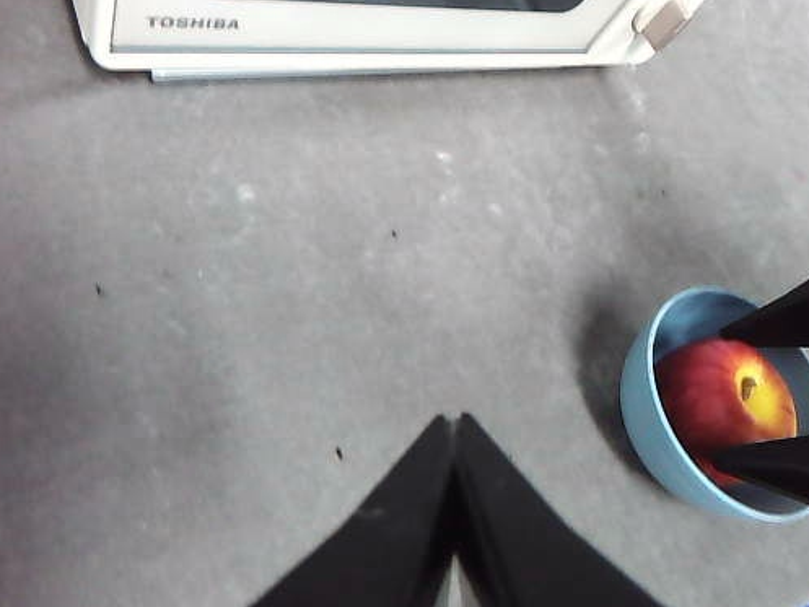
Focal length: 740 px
Question: If the image is split into two equal columns numbered 0 and 1 from the left, which holds the bowl near (694, 313), column 0 or column 1?
Options: column 1 | column 0
Answer: column 1

Question: Which side edge of the frame is the bowl near (694, 313) farthest from: right or left?
Options: right | left
Answer: left

